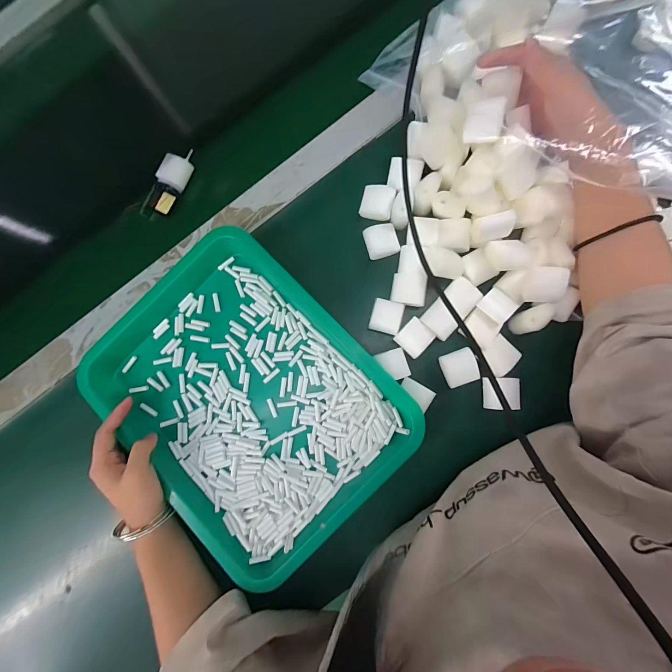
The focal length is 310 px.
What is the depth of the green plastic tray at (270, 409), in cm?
34.1
